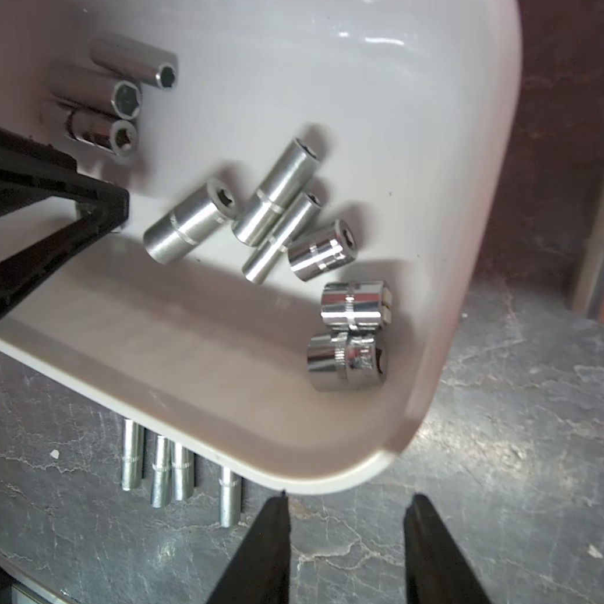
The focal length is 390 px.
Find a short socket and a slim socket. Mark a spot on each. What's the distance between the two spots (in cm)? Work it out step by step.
Short socket: at (210, 208), depth ≈ 18.2 cm
Slim socket: at (303, 211), depth ≈ 17.2 cm
Difference in the image plane ≈ 4.4 cm
Depth difference = 18.2 - 17.2 = 1.0 cm
Total distance = sqrt(difference in the image plane^2 + depth difference^2) = sqrt(4.4^2 + 1.0^2) = 4.5 cm
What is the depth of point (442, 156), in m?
0.157
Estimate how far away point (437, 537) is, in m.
0.079
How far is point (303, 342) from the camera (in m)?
0.192
